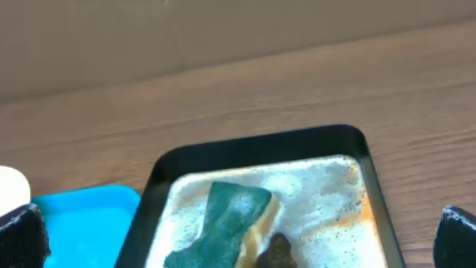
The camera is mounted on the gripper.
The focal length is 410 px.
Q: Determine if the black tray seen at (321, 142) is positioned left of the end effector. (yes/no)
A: No
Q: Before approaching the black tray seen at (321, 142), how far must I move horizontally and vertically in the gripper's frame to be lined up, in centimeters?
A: The alignment correction needed for the black tray seen at (321, 142) in the gripper's own frame is 7.3 cm right and 13.2 cm down.
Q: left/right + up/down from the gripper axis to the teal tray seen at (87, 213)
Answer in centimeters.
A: To center the teal tray seen at (87, 213) on the tool axis, the gripper moves 14.6 cm left and 20.8 cm down.
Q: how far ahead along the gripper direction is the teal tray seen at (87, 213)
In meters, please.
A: The teal tray seen at (87, 213): 0.226 m.
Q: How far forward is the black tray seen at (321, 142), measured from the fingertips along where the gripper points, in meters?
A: 0.237 m forward.
